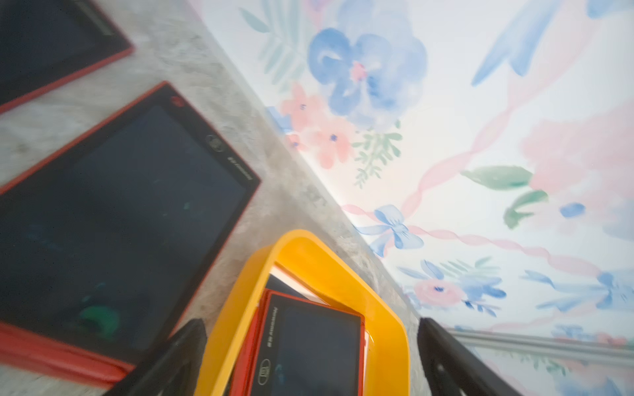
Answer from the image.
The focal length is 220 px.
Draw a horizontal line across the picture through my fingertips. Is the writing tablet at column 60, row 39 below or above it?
above
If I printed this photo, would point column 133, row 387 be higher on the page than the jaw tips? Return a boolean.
false
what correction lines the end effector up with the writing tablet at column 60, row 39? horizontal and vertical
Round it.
8 inches left, then 5 inches up
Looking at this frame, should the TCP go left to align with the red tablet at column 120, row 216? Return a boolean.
true
